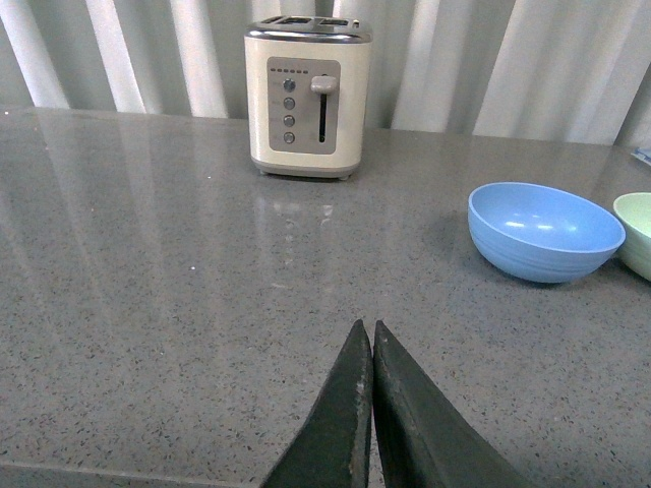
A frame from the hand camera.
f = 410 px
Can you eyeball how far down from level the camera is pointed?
32 degrees.
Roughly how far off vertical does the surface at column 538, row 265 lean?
19 degrees.
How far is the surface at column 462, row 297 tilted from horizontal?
0 degrees.
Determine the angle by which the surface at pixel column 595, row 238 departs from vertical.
20 degrees.
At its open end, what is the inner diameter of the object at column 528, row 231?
12.9 cm.
